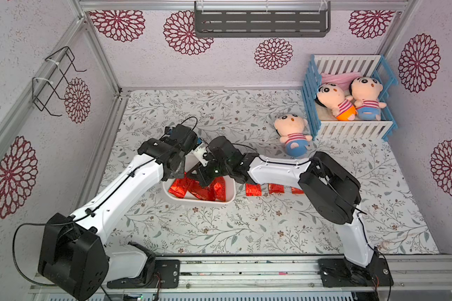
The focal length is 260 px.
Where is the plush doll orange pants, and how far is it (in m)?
(331, 95), 1.035 m
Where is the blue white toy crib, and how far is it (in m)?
(345, 97), 1.046 m
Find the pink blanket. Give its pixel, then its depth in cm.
(345, 80), 112.2 cm
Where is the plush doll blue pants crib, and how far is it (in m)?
(367, 91), 1.017 m
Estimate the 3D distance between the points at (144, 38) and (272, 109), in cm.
62.4
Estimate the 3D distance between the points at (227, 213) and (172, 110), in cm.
51.3
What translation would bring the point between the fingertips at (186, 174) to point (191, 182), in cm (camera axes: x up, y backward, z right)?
-2.4, 1.4, 1.9
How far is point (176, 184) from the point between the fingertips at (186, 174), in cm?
4.8
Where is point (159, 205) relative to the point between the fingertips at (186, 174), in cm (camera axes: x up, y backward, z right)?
-10.7, -1.3, -9.2
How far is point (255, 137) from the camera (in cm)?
106.8
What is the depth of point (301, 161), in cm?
58.4
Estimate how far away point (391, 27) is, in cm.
103.3
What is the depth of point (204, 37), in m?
1.085
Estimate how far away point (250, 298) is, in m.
0.723
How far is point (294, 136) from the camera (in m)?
0.987
